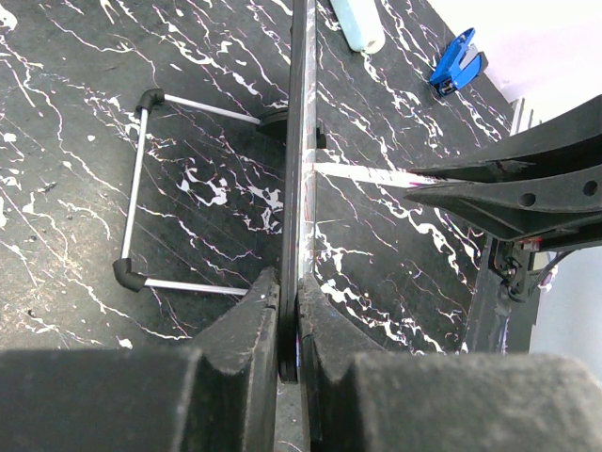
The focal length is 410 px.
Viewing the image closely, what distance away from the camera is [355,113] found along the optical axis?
1.521 feet

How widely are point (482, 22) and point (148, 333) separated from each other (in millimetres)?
692

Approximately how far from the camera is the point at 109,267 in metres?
0.269

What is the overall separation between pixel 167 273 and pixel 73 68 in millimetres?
165

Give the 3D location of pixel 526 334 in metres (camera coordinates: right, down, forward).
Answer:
(0.301, 0.145, 0.542)

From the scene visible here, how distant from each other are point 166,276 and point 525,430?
0.933 feet

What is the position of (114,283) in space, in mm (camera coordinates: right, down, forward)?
(-125, 39, 269)

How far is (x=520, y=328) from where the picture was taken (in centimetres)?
53.8

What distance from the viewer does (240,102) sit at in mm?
373

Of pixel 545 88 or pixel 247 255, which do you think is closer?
pixel 247 255

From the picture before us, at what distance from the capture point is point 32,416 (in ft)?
0.096

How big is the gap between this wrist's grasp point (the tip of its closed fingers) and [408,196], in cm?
15.7

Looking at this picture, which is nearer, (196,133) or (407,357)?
(407,357)

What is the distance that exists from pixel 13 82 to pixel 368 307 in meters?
0.336

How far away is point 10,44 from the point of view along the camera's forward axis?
0.891 feet

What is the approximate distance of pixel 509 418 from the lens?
30 mm

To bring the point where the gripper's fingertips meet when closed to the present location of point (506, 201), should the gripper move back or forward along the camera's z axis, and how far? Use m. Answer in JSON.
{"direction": "forward", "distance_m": 0.085}

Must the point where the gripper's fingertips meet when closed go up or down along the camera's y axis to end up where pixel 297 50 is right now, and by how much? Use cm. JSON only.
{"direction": "up", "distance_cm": 8.4}

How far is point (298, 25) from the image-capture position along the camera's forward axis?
0.155m

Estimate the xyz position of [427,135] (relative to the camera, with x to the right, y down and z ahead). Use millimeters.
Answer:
(166, -119, 538)

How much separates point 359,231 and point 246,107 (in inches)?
6.43

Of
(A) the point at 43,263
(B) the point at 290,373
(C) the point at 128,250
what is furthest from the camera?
(C) the point at 128,250

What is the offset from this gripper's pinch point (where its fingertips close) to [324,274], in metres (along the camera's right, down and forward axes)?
(0.027, 0.025, 0.225)

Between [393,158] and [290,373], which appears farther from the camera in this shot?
[393,158]

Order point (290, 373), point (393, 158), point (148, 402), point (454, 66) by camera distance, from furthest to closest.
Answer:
point (454, 66)
point (393, 158)
point (290, 373)
point (148, 402)

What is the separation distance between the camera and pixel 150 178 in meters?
0.303

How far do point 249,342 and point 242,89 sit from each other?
0.337 meters
